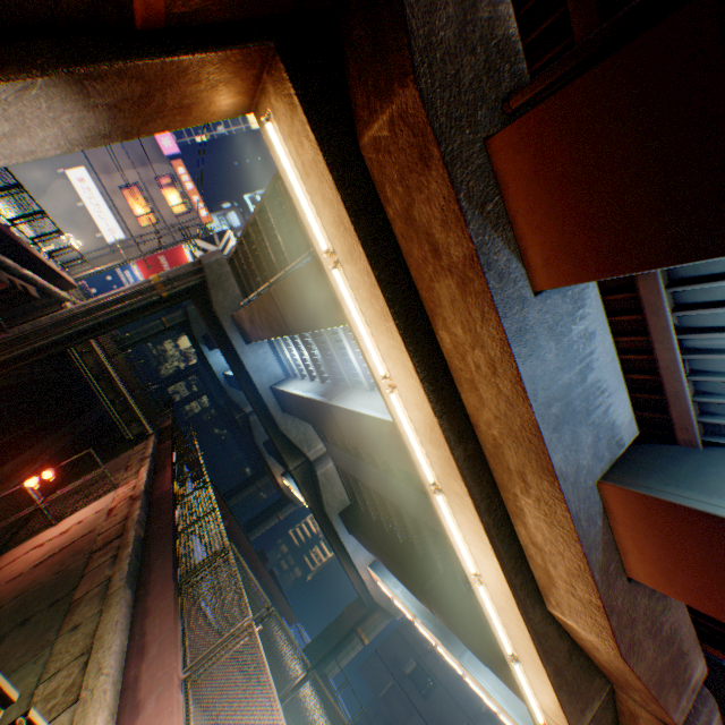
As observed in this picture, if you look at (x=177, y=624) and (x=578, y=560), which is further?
(x=177, y=624)

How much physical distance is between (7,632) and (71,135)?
1116cm

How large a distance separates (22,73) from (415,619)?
29443 millimetres

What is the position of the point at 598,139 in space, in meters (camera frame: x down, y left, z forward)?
(-2.29, -2.43, 3.73)

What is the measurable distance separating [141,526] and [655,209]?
13639 millimetres

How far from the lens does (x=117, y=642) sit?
6.35 meters

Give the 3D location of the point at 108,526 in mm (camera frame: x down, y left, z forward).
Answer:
(5479, 8512, 12133)

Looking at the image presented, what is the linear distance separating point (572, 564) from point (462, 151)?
21.8 feet

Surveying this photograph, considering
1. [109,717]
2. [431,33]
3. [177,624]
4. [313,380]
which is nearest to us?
[431,33]

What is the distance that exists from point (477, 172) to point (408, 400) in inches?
148

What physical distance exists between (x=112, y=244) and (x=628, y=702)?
131ft

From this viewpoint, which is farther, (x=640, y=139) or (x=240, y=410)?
(x=240, y=410)

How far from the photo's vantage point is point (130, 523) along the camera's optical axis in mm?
10984

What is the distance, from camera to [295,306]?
13.5 metres

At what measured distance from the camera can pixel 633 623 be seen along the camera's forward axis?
21.2ft

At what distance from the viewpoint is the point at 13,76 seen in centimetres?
361

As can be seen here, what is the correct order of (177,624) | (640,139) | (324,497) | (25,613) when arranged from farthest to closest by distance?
(324,497) → (25,613) → (177,624) → (640,139)

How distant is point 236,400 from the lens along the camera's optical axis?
49.2 meters

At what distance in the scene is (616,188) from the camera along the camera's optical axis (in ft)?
12.5

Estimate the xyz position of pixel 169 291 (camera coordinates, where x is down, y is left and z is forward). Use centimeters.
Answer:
(-446, 1217, 2284)

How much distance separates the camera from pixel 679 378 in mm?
5359

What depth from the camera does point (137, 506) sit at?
12.1 metres
